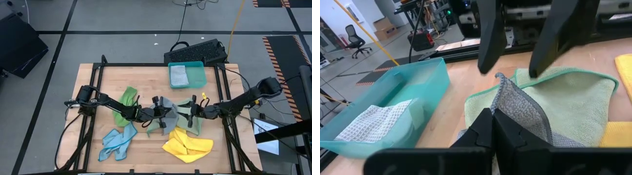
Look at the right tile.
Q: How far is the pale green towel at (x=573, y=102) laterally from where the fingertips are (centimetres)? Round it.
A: right 13
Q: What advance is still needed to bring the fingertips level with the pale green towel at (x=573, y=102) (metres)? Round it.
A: 0.12
